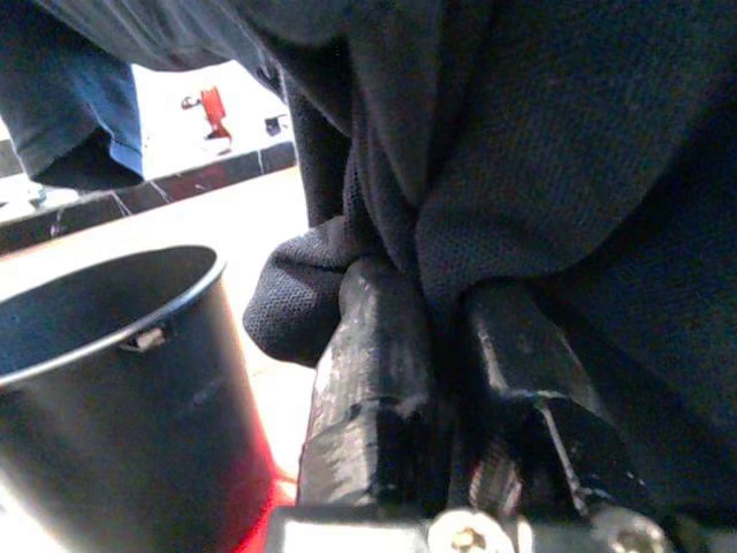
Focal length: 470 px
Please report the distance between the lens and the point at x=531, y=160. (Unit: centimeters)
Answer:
6.5 centimeters.
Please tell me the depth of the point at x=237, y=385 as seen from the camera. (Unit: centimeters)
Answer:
46.7 centimeters.
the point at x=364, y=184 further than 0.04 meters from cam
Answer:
Yes.
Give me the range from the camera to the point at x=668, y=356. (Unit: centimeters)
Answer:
8.0 centimeters.
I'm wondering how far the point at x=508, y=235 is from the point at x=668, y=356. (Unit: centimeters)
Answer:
3.8 centimeters.
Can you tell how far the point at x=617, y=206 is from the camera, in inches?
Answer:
2.6 inches.
